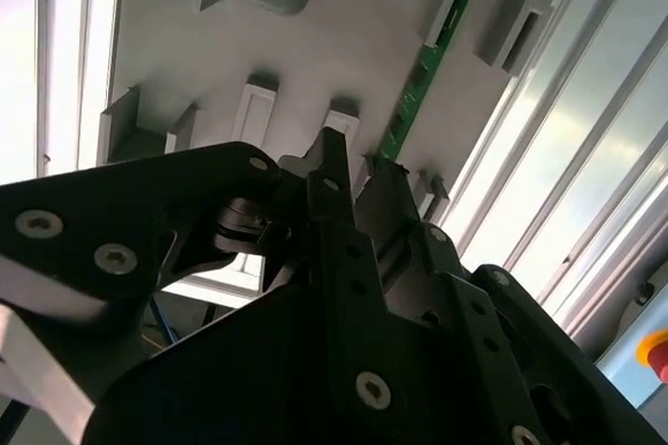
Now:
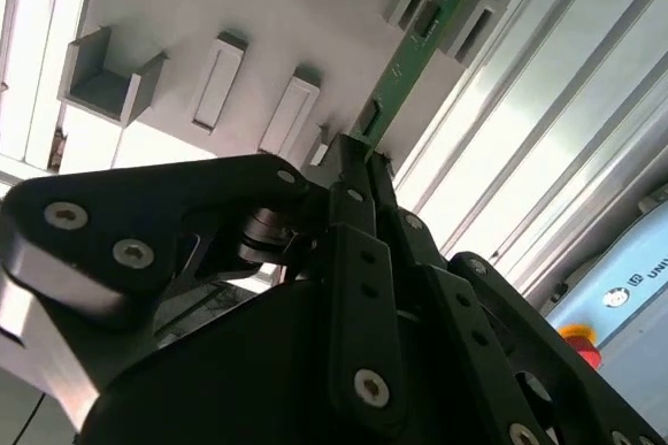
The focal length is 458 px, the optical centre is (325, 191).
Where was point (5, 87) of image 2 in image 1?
[47, 160]
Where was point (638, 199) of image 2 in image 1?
out of view
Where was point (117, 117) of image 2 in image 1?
hidden
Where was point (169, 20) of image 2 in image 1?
[197, 71]
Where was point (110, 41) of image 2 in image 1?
[140, 100]
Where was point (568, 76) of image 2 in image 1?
[627, 66]
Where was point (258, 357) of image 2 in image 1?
on the gripper
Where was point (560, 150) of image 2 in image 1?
[626, 145]
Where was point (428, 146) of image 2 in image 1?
[480, 160]
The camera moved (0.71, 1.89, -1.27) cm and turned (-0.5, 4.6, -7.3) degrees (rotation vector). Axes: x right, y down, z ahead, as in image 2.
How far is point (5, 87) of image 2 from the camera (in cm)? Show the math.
Same point in image 1: (47, 160)
Lens distortion: small
Corrected for the turn = (47, 160) rotated by (0.5, -4.6, 7.3) degrees = (1, 115)
Disparity in y = 115 - 87 = 28 px
Pixels from centre = 115 - 191 = -76 px
Depth = (focal length * move down - pixels from centre * move ahead) / disparity = (458 * 1.89 - (-76) * (-1.27)) / 28 = (865.62 - 96.52) / 28 = 769.1 / 28 = 27.5 cm
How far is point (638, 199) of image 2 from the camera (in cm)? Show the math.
Same point in image 1: out of view, so can't triangulate
Depth by eye: about 32.1 cm
